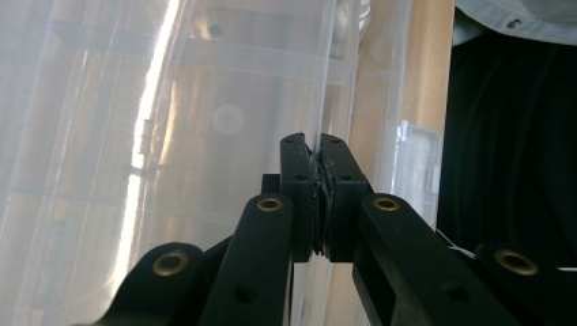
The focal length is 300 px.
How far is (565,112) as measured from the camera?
241 millimetres

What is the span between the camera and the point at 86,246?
23.6 cm

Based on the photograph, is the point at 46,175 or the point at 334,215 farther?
the point at 46,175

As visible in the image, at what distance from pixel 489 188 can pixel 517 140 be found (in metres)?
0.049

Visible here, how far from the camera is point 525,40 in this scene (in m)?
0.285

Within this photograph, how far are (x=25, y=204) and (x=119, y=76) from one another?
0.125 metres

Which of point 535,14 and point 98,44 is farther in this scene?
point 535,14

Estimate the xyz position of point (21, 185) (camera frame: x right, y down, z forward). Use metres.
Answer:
(-0.210, 0.018, 0.231)

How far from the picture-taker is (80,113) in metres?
0.241

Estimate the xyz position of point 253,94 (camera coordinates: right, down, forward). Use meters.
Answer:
(-0.028, -0.057, 0.244)

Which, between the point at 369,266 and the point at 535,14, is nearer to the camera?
the point at 369,266

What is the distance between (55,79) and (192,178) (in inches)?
5.39

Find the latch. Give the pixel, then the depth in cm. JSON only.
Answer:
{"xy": [415, 169], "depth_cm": 20.7}

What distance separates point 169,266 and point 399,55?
0.184 m

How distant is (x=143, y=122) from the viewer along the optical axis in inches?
9.60

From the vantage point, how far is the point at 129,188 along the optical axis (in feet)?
0.795

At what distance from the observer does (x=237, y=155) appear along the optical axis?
0.249m

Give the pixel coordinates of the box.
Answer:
[324, 82]

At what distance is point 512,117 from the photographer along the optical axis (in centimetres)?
26.9
